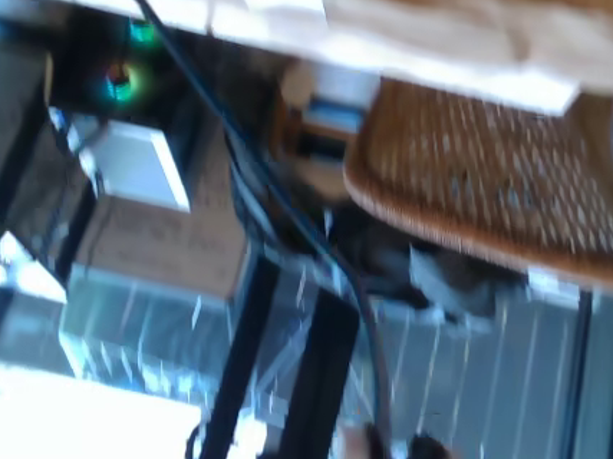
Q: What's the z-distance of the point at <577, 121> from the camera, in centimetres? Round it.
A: 139 centimetres
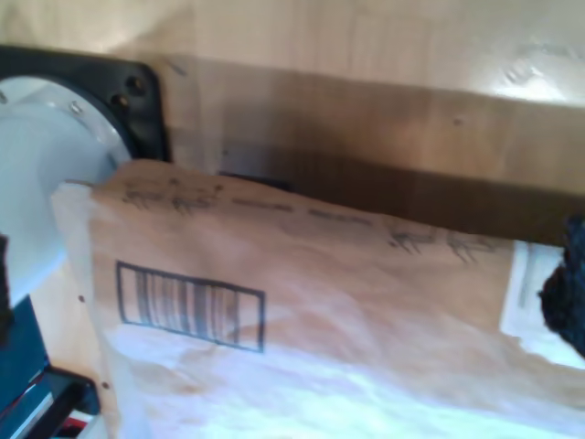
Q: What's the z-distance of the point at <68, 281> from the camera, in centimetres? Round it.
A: 44 centimetres
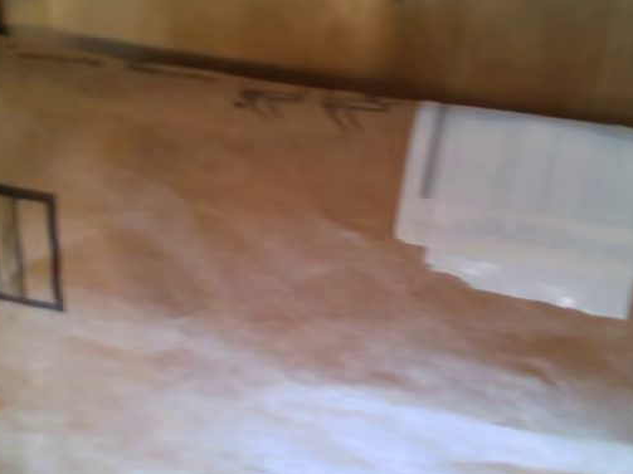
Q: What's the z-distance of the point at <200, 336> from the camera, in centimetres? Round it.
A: 21 centimetres
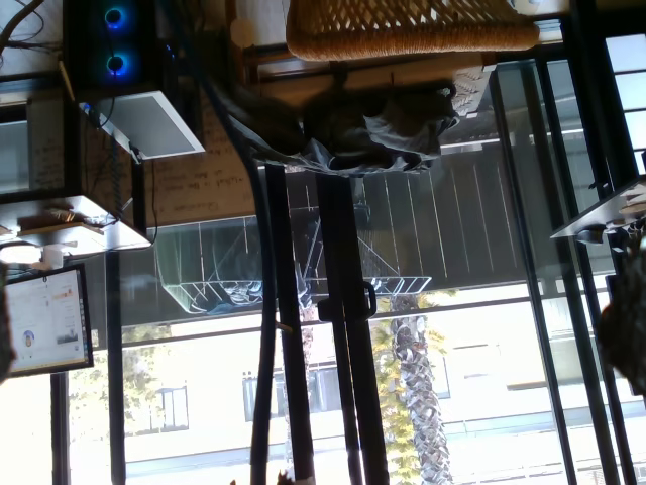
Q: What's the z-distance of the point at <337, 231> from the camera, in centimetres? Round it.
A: 246 centimetres
